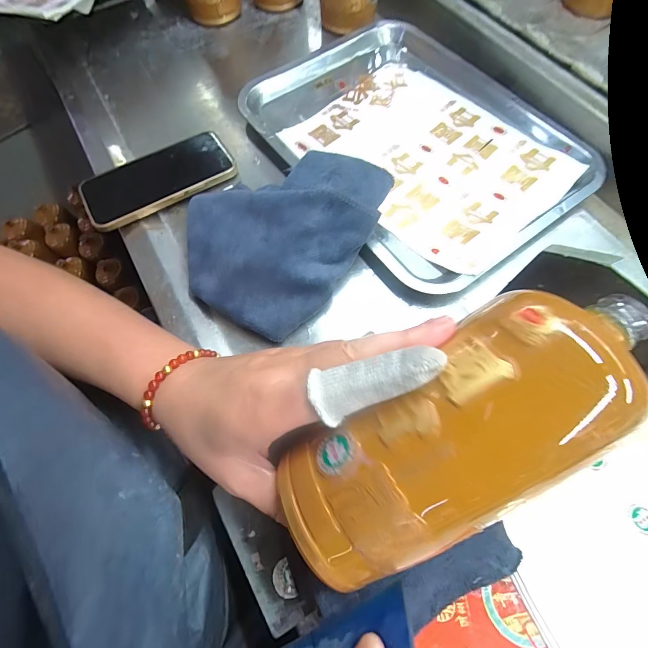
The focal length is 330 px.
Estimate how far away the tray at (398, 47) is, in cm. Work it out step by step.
Opposite edges: (328, 46), (522, 248)
Actual size across the view ≈ 31.2 cm
Size in the image = √((522 - 328)² + (248 - 46)²) = 280 px
Depth = focal length × actual size / size in the image = 330 × 31.2 / 280 = 36.8 cm
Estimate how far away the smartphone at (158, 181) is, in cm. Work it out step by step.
Opposite edges: (85, 212), (229, 153)
Actual size across the view ≈ 16.7 cm
Size in the image = √((229 - 85)² + (212 - 153)²) = 156 px
Depth = focal length × actual size / size in the image = 330 × 16.7 / 156 = 35.3 cm
